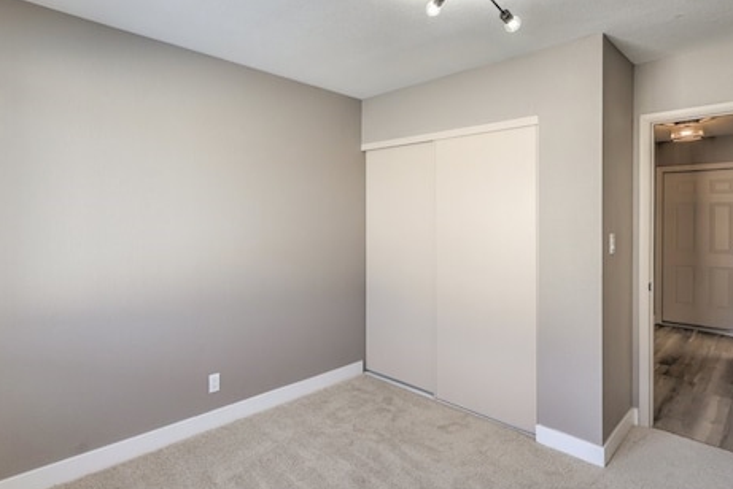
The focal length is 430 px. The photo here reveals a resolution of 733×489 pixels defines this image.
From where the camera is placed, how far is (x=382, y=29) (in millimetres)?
2312

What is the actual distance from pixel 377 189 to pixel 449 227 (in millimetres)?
790

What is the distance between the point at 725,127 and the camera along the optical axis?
4700 mm

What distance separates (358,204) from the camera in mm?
3719

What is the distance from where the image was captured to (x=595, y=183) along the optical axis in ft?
8.29

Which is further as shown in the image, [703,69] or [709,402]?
[709,402]

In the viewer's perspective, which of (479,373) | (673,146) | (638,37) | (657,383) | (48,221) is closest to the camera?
(48,221)

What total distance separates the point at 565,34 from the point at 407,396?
266cm

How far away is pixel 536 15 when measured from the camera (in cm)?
220

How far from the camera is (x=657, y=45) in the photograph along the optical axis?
2666mm

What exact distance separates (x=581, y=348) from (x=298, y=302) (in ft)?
6.12

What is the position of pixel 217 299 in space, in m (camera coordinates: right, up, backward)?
(-0.99, -0.36, -2.72)

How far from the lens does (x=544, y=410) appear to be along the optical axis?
2.79m

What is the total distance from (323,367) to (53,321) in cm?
199

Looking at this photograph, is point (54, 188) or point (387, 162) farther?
point (387, 162)

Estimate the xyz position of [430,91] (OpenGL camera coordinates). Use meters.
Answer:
(0.46, 1.17, -3.23)

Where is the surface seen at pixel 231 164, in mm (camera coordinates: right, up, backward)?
(-919, 543, -2756)

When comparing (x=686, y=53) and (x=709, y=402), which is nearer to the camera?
(x=686, y=53)

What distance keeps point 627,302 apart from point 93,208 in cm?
329

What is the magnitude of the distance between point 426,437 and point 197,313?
1.64 meters

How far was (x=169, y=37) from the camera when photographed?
231 centimetres

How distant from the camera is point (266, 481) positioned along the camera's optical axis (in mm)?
2250

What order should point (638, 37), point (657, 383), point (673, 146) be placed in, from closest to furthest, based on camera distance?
point (638, 37), point (657, 383), point (673, 146)
